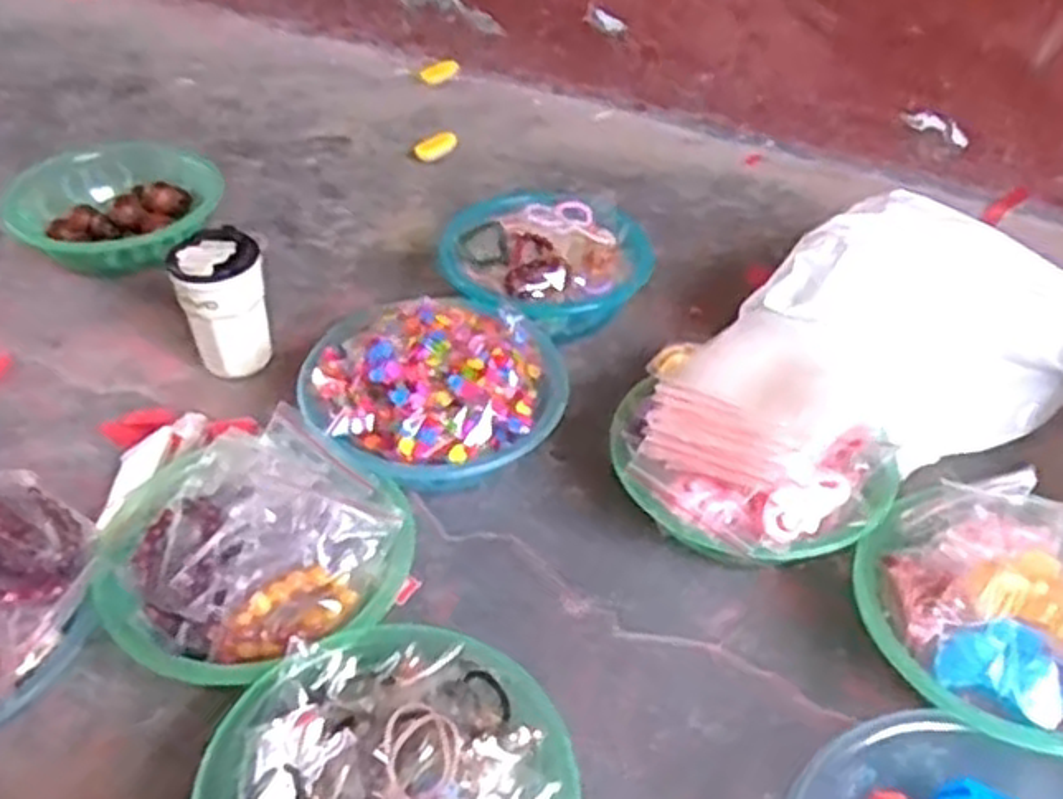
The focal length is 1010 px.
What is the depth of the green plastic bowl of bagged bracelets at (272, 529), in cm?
80.5
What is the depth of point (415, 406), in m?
0.88
